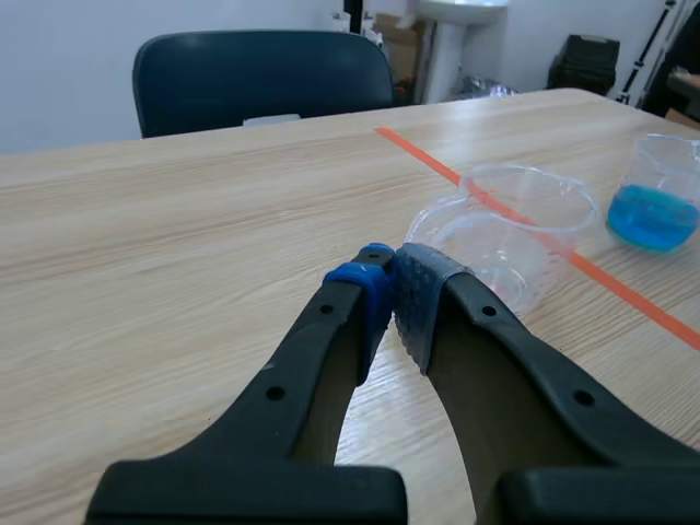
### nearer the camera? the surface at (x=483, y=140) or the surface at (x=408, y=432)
surface at (x=408, y=432)

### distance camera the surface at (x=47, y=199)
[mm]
390

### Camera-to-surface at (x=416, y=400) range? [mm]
257

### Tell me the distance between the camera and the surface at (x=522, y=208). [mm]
329

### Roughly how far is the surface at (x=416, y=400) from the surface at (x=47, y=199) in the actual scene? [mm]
373

